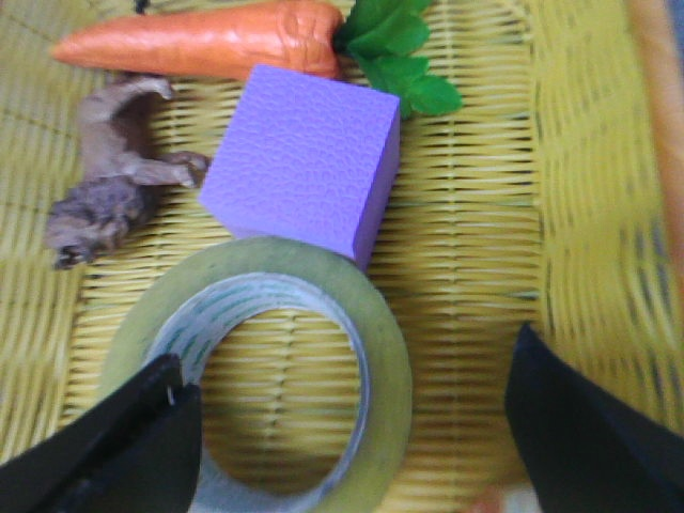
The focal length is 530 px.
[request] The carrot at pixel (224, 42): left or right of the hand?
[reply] left
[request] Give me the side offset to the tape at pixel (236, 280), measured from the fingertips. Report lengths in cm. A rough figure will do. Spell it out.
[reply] left four centimetres
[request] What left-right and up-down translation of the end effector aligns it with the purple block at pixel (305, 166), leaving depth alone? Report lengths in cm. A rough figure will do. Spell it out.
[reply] left two centimetres, then up three centimetres
